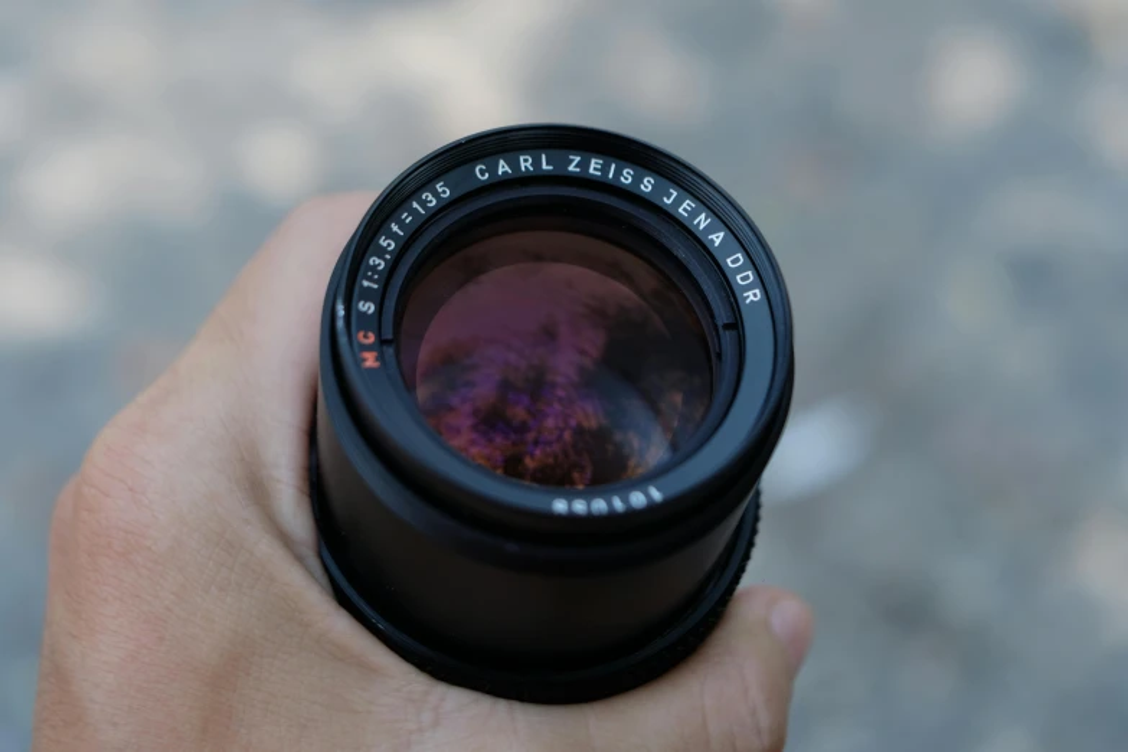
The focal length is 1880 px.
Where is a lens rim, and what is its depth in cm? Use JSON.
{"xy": [725, 311], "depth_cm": 23.1}
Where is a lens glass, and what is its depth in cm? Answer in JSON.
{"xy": [556, 356], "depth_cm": 24.5}
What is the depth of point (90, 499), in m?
0.260
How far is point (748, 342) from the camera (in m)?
0.227
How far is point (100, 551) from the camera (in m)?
0.255
